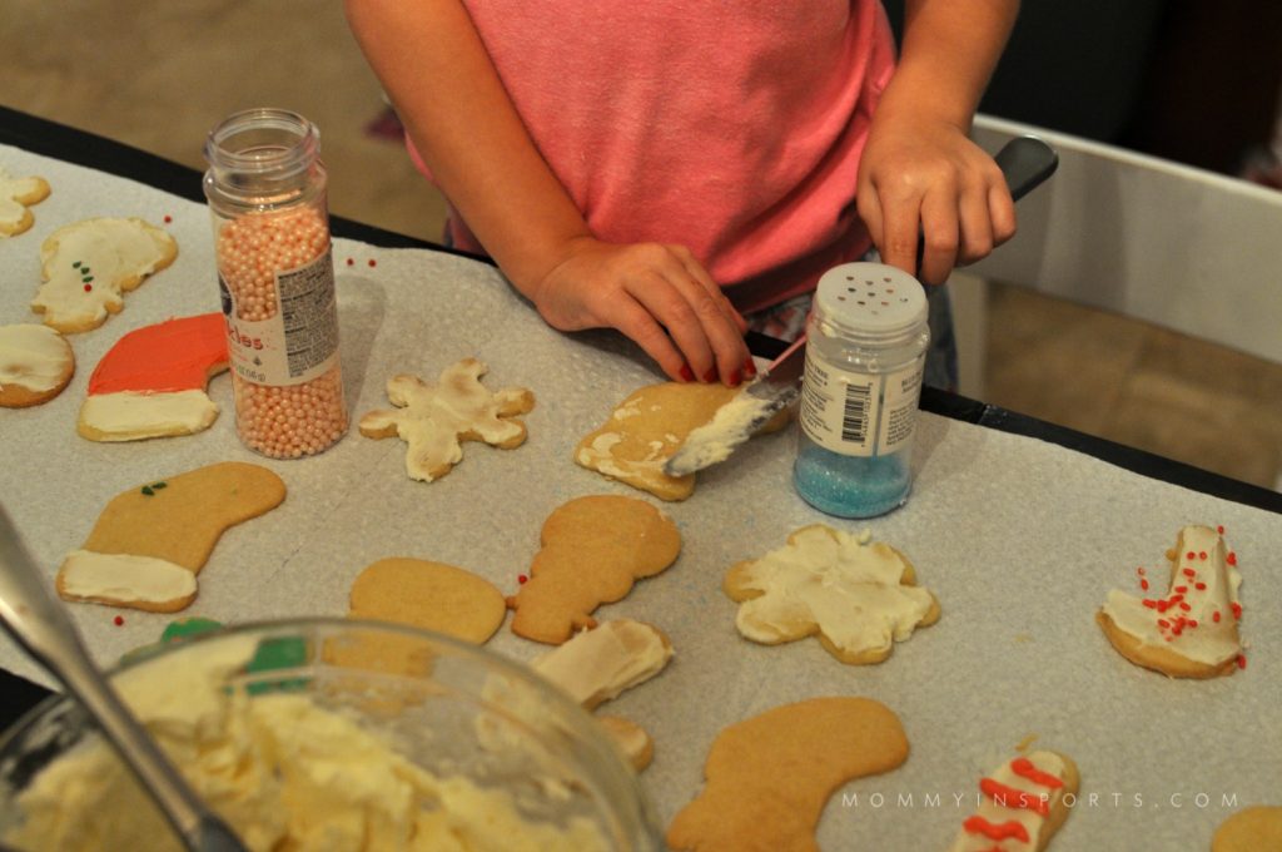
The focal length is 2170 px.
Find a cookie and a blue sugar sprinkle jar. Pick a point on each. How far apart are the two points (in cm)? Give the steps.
Cookie: pixel (165, 536), depth ≈ 72.8 cm
Blue sugar sprinkle jar: pixel (861, 389), depth ≈ 70.7 cm
Gap across the image ≈ 23.6 cm
Depth gap = 72.8 - 70.7 = 2.1 cm
Straight-line distance = √(gap across the image² + depth gap²) = √(23.6² + 2.1²) = 23.7 cm
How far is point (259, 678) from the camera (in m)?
0.597
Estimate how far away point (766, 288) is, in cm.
89.5
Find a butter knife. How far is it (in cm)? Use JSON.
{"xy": [790, 367], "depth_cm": 77.2}
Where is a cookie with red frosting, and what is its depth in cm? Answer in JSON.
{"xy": [157, 381], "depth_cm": 79.2}
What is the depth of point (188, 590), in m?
0.709
